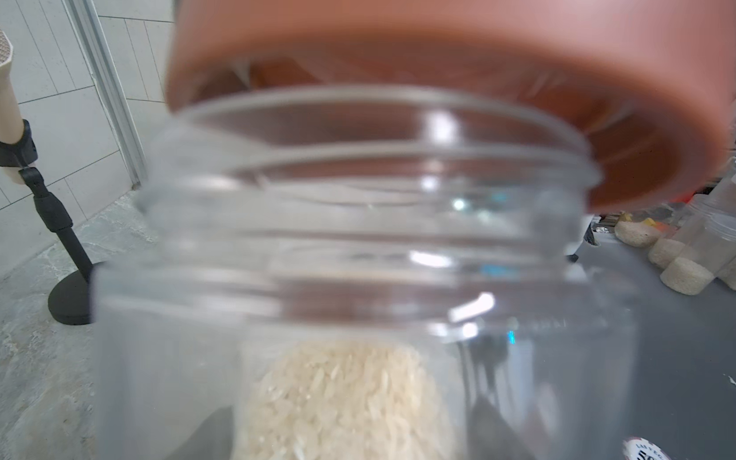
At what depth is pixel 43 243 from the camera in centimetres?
47.4

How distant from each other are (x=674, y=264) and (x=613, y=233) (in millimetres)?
137

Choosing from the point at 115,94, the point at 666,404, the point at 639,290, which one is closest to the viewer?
the point at 666,404

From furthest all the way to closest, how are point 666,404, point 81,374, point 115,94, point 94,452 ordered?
point 115,94
point 666,404
point 81,374
point 94,452

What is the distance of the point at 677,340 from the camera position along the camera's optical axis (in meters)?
0.452

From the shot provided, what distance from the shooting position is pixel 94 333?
0.355m

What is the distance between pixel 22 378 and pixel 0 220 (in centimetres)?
28.7

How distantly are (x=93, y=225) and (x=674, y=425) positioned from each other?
35.69 inches

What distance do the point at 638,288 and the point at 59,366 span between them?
0.861 meters

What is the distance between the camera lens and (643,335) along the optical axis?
0.454 m

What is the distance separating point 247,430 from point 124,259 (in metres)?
0.563

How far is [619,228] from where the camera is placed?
66.7 centimetres

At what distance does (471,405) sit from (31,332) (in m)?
0.536

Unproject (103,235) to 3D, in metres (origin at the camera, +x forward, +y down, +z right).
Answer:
(0.506, 0.009, -0.472)

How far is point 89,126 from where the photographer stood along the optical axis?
0.580 metres

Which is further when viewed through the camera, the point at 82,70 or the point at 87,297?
the point at 82,70

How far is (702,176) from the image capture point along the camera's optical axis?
8.3 cm

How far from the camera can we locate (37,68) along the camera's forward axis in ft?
1.603

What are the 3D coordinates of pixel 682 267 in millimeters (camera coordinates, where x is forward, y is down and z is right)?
(541, 62, 539)

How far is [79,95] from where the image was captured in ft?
1.830

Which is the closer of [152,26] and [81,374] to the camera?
[81,374]

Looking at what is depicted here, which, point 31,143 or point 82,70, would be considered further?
point 82,70

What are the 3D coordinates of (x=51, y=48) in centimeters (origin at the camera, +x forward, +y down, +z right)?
(50.8, -29.6, -55.0)
